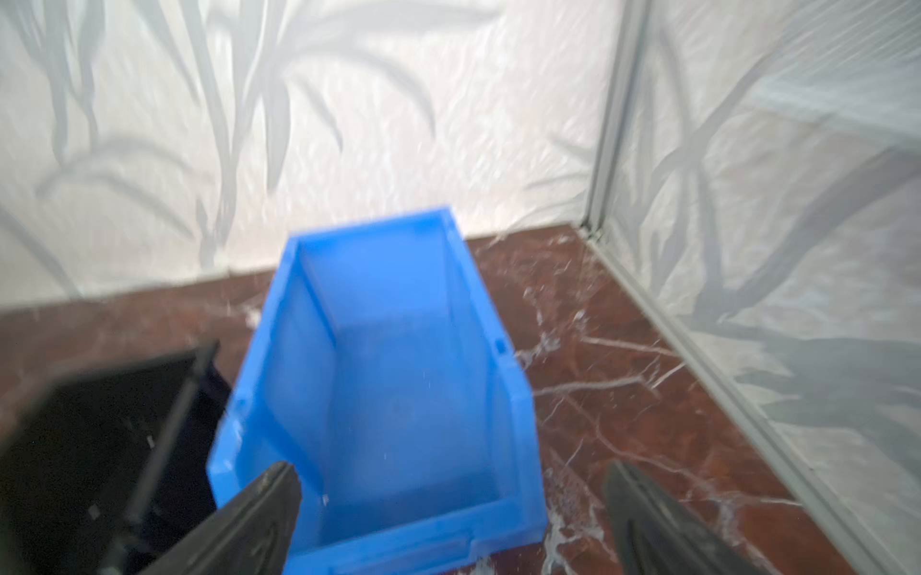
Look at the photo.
Prompt: sideways + vertical offset from gripper axis to the black plastic bin seen at (103, 477)
Answer in mm.
Response: 271 millimeters to the left; 147 millimeters down

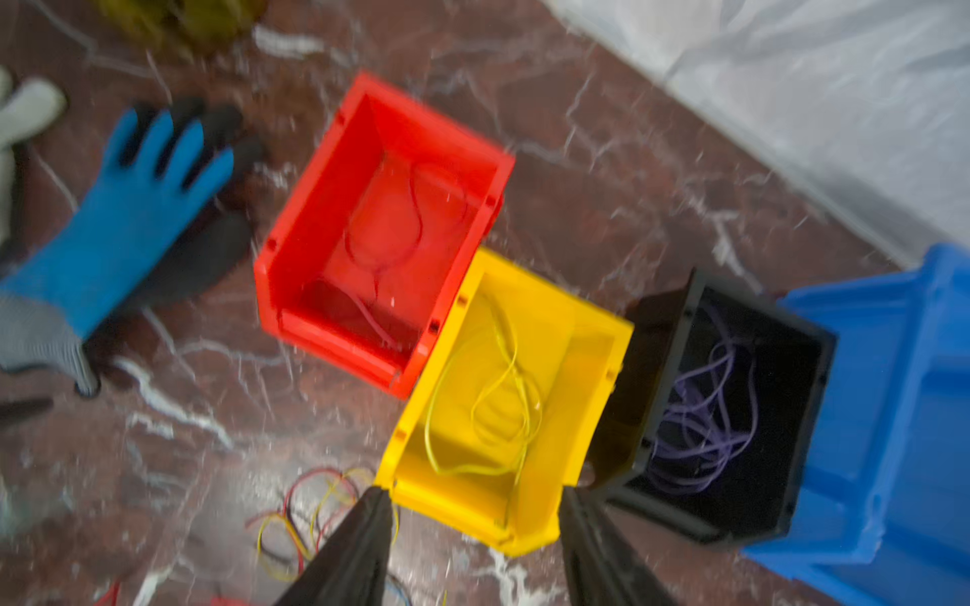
Prompt: sideways + vertical offset from gripper axis to the red bin seen at (389, 215)
Answer in mm.
Response: 78 millimeters to the left; 20 millimeters up

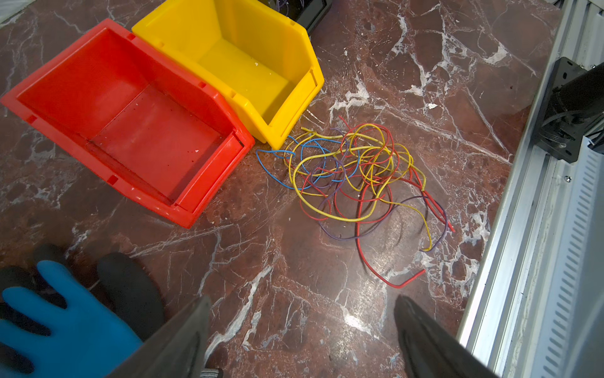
Prompt: sideways + vertical offset from gripper axis to the red bin seen at (131, 113)
Answer in mm.
Response: 220 millimeters to the left; 45 millimeters up

